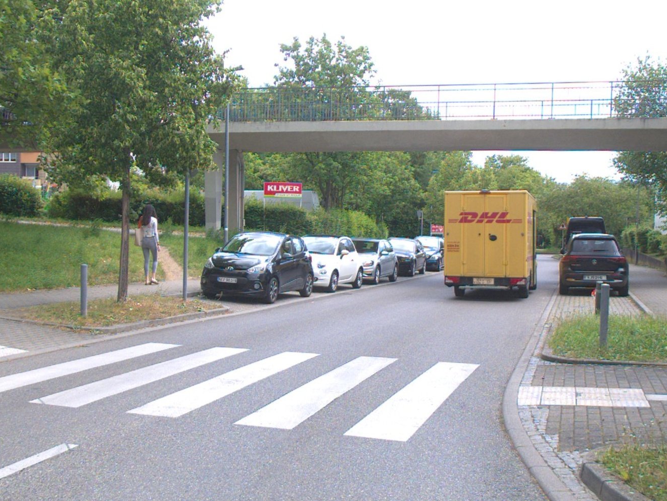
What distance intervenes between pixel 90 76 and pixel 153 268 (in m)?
6.13

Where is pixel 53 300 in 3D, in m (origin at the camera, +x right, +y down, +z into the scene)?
(-4.97, 0.85, 14.36)

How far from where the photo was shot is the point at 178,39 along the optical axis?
524 inches

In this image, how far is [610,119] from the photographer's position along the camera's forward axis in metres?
28.3

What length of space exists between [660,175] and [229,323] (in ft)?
99.6

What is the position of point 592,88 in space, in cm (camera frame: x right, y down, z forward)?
(897, -534, 2842)

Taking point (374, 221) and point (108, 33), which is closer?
point (108, 33)

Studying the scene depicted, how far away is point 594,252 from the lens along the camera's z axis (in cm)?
2254

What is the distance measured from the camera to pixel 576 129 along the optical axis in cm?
2852

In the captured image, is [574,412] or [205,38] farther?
[205,38]

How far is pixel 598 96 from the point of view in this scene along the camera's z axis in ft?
93.3

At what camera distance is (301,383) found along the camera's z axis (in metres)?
8.21

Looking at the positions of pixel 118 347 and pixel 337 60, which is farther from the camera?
pixel 337 60

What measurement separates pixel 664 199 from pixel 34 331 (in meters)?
35.7

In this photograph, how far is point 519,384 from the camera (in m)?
8.21

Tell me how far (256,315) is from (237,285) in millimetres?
2411

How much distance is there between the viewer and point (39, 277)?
16.4 m

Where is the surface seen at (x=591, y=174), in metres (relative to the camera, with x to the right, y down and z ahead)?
(21.93, -6.15, 70.17)

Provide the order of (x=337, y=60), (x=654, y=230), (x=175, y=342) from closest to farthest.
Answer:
(x=175, y=342) < (x=337, y=60) < (x=654, y=230)

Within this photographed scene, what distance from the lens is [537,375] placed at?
871 cm

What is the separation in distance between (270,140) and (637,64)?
18.3 m

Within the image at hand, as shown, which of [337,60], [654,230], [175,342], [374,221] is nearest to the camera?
[175,342]

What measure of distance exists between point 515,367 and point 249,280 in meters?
8.99
